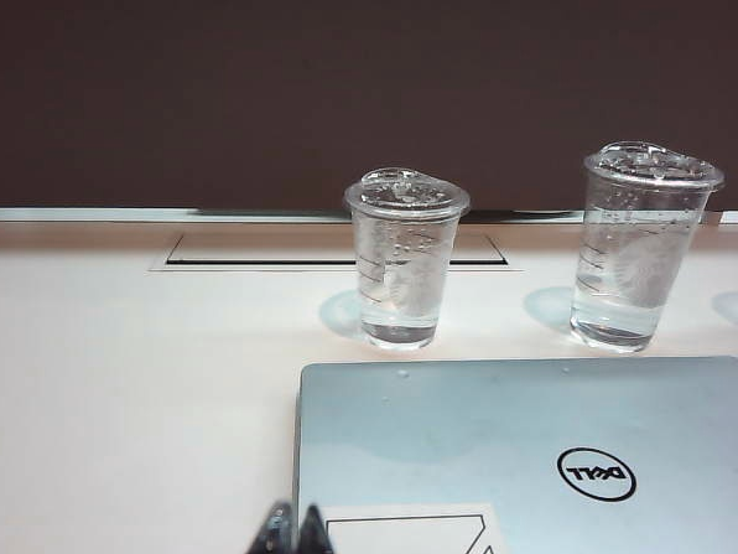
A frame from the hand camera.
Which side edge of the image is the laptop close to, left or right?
right

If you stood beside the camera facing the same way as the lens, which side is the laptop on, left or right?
right

